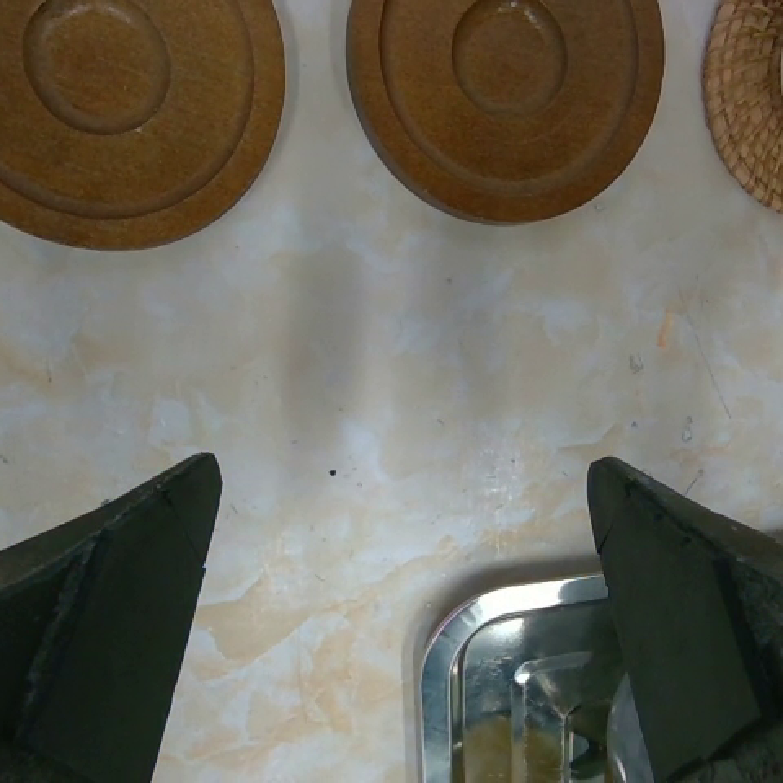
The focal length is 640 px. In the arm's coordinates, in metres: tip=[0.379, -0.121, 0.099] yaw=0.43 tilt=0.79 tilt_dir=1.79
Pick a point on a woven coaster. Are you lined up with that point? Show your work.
Woven coaster: at (759, 155)
Spot straight below the gripper: (361, 424)
Offset right in the image: about 0.153 m
Offset up in the image: about 0.099 m
Image right, in the arm's axes = (cos(yaw), sin(yaw)) = (cos(0.43), sin(0.43)) = (0.909, 0.417)
Image up, in the arm's axes = (-sin(yaw), cos(yaw)) = (-0.417, 0.909)
Move = offset right * image right + offset up * image up = 0.153 * (0.909, 0.417) + 0.099 * (-0.417, 0.909) = (0.098, 0.154) m
Target = tip + move = (0.379, -0.121) + (0.098, 0.154) = (0.477, 0.033) m
Length of the move = sqrt(0.098^2 + 0.154^2) = 0.183 m
Lined up (within 0.02 m)? 0.183 >= 0.02, so no
